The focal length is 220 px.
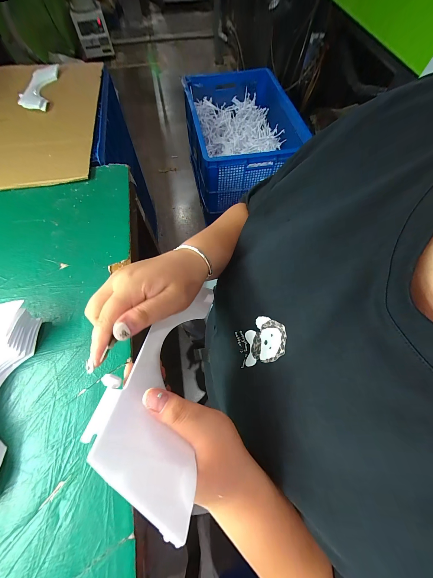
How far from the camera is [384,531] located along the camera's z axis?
0.135 m

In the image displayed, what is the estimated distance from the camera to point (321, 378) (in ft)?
0.591

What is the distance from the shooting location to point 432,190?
146 millimetres

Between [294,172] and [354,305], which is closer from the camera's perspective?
[354,305]

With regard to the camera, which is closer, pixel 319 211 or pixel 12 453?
pixel 319 211

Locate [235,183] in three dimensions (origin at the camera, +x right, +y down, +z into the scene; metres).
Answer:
(0.102, -0.557, 1.152)

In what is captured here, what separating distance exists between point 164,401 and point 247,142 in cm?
149.2

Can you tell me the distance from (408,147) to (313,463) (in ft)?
0.820

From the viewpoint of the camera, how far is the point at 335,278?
0.619 ft

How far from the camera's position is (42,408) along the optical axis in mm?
357

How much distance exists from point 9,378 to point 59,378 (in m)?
0.087

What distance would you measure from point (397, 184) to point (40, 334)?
55.0 centimetres

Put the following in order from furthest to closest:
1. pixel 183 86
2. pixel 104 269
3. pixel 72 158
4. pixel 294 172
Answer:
pixel 183 86 → pixel 72 158 → pixel 104 269 → pixel 294 172

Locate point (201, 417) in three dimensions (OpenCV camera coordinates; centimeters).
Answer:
(-1.1, 9.6, 16.2)

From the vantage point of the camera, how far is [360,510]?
145 mm

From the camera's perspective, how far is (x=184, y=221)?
1.499 meters

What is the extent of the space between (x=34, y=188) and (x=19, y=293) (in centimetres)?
28.3

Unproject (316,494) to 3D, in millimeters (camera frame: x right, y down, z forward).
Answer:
(78, 159, 169)

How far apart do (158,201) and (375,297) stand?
1.613 m

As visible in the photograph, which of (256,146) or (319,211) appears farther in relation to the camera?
(256,146)

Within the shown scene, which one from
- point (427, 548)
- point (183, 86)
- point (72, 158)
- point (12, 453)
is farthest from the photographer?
point (183, 86)

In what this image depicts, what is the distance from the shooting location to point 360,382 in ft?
0.531

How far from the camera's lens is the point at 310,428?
0.579 ft
